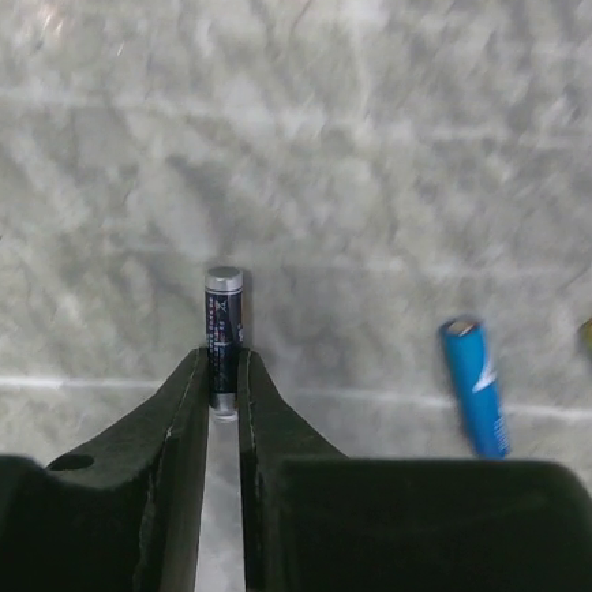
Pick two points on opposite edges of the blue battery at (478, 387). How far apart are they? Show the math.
True span ≈ 1.0 cm
Edge pixels: (456, 393), (496, 383)
Apparent span = sqrt((496 - 456)^2 + (393 - 383)^2) = 41 px
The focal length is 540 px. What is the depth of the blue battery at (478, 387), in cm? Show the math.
Depth = focal length * true span / apparent span = 540 * 1.0 / 41 = 13.2 cm
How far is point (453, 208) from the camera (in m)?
0.13
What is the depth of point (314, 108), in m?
0.12
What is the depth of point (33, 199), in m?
0.14
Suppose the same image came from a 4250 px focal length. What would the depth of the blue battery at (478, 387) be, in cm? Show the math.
Depth = focal length * true span / apparent span = 4250 * 1.0 / 41 = 103.7 cm
